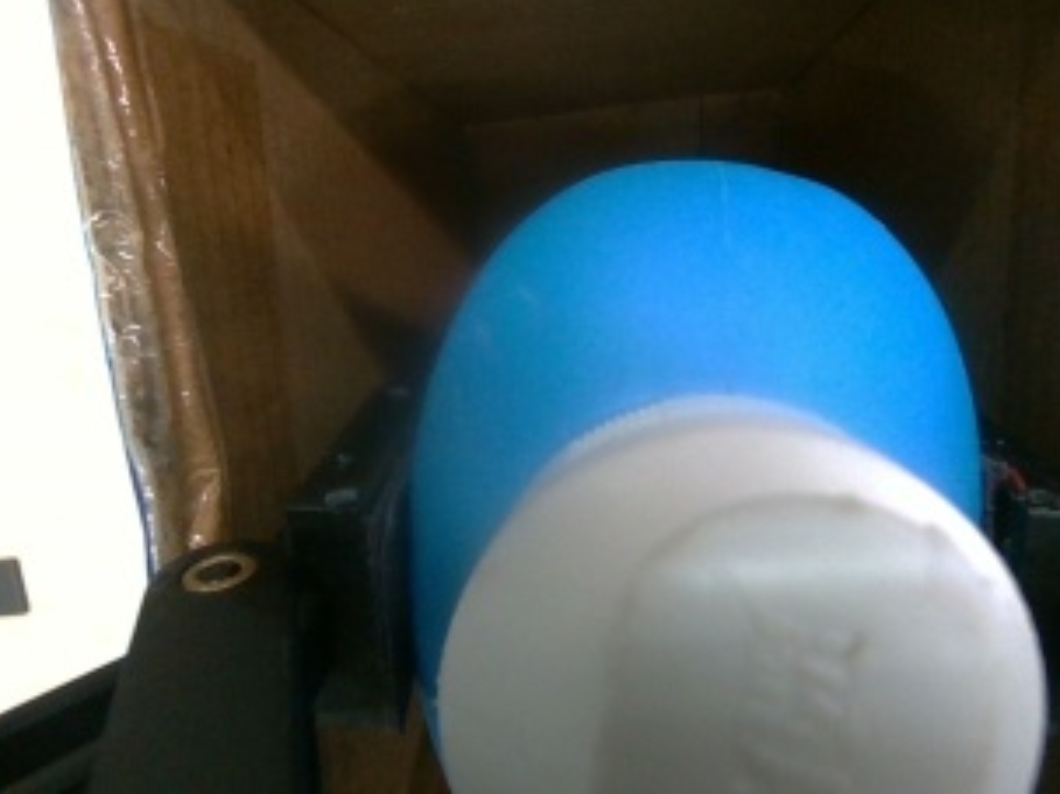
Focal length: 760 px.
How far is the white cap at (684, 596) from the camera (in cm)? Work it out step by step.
Physical span ≈ 4.2 cm
Edges: (463, 596), (1019, 596)
Span in pixels = 1019 - 463 = 556 px
Depth = focal length * physical span / span in pixels = 760 * 4.2 / 556 = 5.7 cm
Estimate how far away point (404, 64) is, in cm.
14.5
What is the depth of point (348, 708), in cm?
7.7
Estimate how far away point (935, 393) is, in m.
0.079
